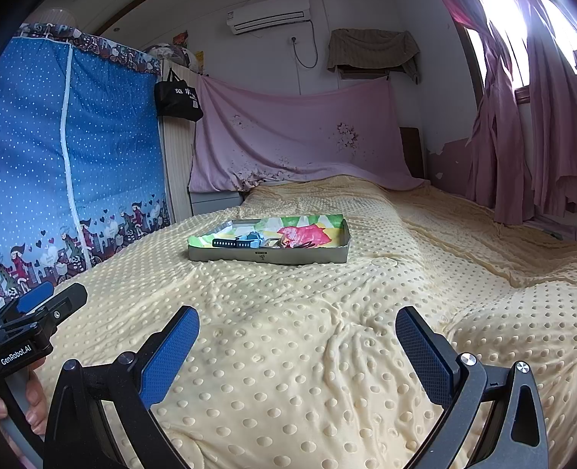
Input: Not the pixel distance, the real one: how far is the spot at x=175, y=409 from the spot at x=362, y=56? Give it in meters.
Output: 2.215 meters
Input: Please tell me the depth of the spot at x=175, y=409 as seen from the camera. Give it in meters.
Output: 0.140 meters
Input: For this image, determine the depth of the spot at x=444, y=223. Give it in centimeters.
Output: 76.3 centimeters
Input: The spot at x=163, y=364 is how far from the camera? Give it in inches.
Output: 2.8 inches
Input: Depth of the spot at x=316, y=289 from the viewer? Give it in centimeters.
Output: 33.9 centimeters
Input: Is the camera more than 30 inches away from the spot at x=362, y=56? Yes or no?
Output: yes
